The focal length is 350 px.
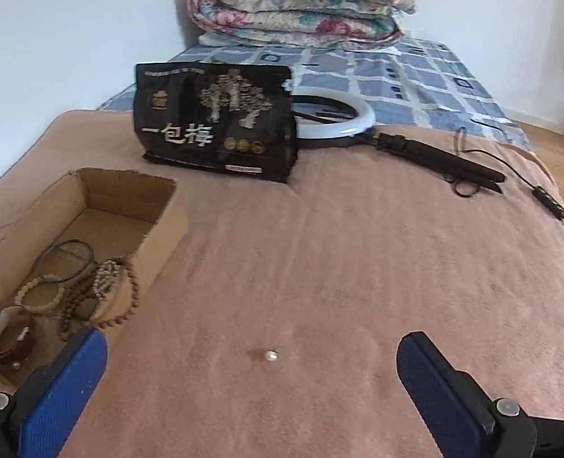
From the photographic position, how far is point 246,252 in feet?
1.216

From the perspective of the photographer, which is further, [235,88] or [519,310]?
[235,88]

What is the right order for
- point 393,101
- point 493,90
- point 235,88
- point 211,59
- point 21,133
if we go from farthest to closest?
point 493,90 > point 211,59 > point 393,101 > point 21,133 > point 235,88

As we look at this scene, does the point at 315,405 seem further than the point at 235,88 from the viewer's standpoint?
No

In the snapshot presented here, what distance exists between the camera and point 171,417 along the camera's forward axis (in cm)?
23.8

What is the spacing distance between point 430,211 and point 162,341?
347 millimetres

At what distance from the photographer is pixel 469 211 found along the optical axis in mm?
426

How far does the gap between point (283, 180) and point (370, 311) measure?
8.64 inches

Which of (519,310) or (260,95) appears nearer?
(519,310)

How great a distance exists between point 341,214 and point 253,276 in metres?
0.139

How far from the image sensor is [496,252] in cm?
36.9

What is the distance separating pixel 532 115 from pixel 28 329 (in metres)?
2.088

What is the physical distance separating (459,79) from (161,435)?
1.138 m

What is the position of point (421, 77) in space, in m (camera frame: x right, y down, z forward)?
(0.411, -0.431, 0.893)

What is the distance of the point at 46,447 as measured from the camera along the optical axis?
0.058 meters

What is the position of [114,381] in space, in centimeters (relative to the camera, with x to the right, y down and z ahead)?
(-13.9, 13.1, 25.5)

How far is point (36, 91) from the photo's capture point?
1.809ft

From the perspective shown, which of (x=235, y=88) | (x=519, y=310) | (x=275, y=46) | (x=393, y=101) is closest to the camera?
(x=519, y=310)

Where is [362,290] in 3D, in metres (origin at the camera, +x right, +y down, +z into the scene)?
(0.079, 0.060, 0.334)

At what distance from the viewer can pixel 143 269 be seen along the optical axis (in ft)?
0.995

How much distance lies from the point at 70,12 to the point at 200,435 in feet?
2.738

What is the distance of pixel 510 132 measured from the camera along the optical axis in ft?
2.115

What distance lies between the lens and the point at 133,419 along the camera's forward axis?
0.763 feet
